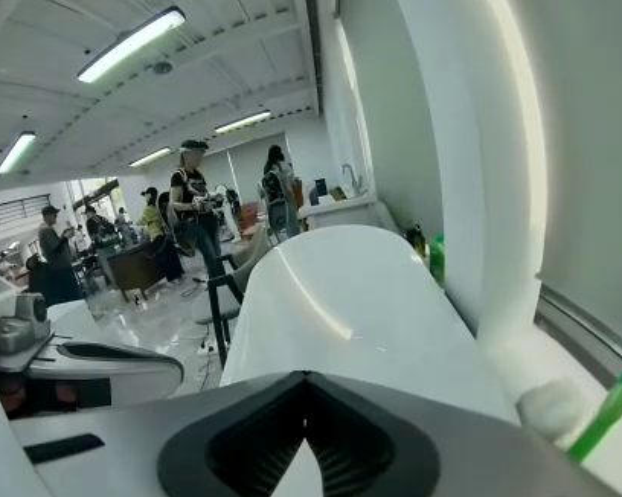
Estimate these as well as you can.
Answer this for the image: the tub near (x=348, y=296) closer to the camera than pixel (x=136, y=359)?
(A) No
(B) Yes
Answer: A
